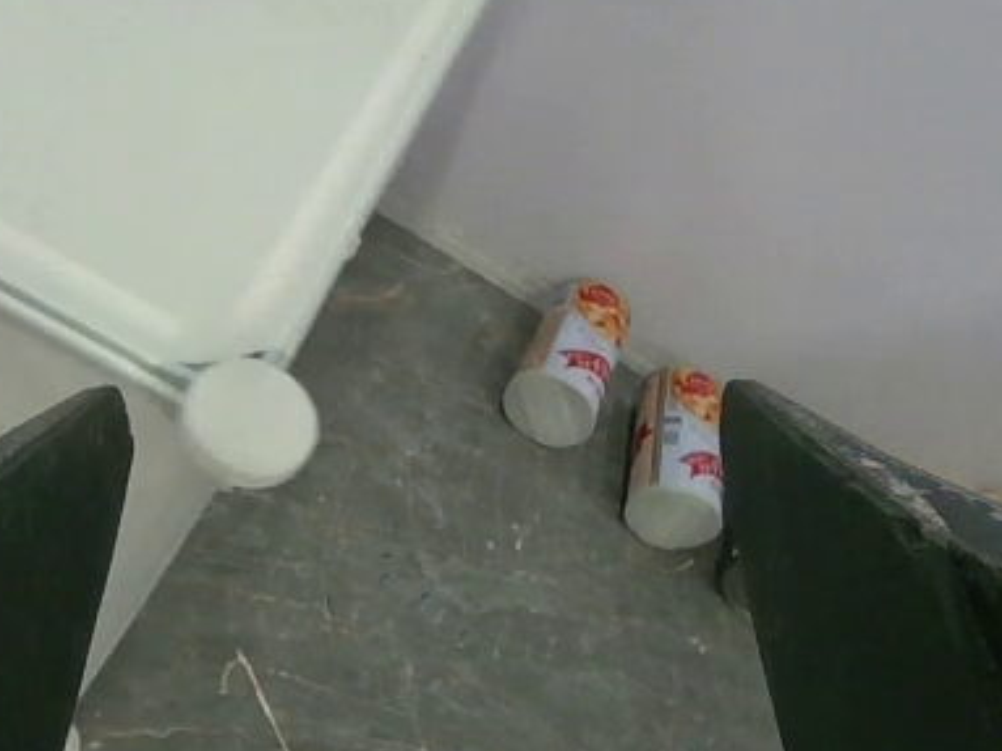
Prompt: Is the tall can @ (553,396) more than 40 millimetres in width? True or false?
Response: True

Prompt: Checking: how far is the tall can @ (553,396) from my camera right now in millimeters? Digits only.
Response: 708

Prompt: Do you know how wide the round corner knob @ (249,414) is in millimeters? Digits only.
Response: 35

Prompt: If I'm looking through this camera, how far away is the round corner knob @ (249,414) in millimeters? Digits only.
Response: 262

